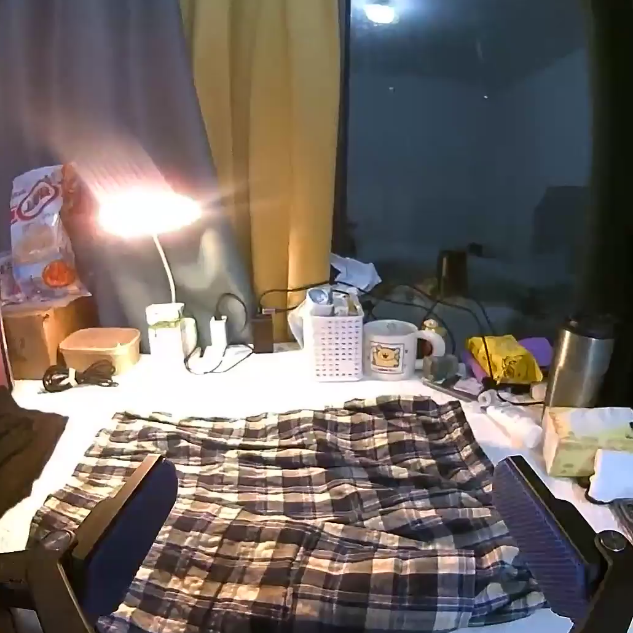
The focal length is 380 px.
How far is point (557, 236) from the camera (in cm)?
83.4
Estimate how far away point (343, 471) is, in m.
0.400
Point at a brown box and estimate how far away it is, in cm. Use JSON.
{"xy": [36, 330], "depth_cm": 53.6}
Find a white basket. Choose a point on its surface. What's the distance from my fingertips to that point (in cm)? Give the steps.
Where the fingertips would meet: at (337, 454), depth ≈ 12.9 cm
White basket: at (333, 338), depth ≈ 60.7 cm
Ahead = object depth - fingertip depth = 60.7 - 12.9 = 47.8 cm
Right of the fingertips ≈ -0.2 cm
Down from the fingertips ≈ -5.4 cm
Straight-line distance = √(ahead² + right² + down²) = √(47.8² + (-0.2)² + (-5.4)²) = 48.1 cm
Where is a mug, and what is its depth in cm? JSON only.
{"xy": [391, 342], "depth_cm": 61.4}
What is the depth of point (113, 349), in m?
0.601
